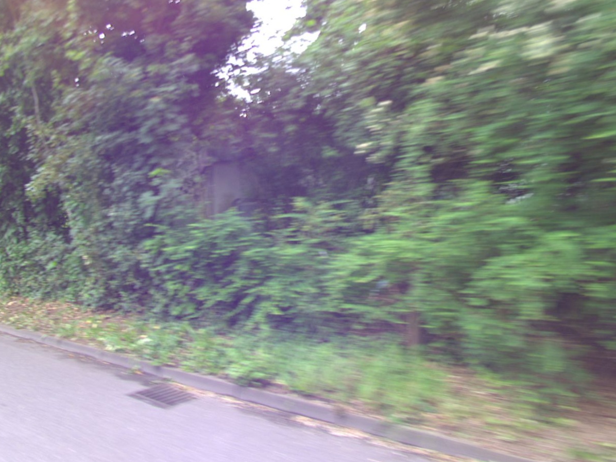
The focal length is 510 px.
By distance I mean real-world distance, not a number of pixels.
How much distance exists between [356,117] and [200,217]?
217 centimetres

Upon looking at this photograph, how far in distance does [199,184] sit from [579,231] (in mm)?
3611

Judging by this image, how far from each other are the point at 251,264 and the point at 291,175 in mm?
2202

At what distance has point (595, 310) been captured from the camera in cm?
382

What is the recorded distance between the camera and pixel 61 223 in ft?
27.3

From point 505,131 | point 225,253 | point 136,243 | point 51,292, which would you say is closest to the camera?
point 505,131

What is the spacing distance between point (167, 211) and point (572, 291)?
438cm

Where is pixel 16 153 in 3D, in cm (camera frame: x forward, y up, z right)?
(788, 124, -483)

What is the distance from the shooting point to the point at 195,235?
5.49 metres

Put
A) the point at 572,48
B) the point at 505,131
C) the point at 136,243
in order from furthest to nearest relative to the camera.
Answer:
the point at 136,243
the point at 505,131
the point at 572,48

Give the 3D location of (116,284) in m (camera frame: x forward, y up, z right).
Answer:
(6.45, -0.68, -2.50)

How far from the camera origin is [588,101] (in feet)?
11.2

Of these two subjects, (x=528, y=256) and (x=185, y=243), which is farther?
(x=185, y=243)

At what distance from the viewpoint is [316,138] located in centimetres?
710

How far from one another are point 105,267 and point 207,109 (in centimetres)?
247

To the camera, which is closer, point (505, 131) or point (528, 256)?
point (528, 256)

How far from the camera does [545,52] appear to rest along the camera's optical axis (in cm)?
357

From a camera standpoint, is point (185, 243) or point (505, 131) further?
point (185, 243)

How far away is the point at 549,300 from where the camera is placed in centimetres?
341

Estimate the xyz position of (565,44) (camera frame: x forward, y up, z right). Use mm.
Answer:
(3382, 1102, 1533)

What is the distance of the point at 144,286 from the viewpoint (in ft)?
20.7

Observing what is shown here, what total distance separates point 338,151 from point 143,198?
2.80 m

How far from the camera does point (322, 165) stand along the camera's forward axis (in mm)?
7324
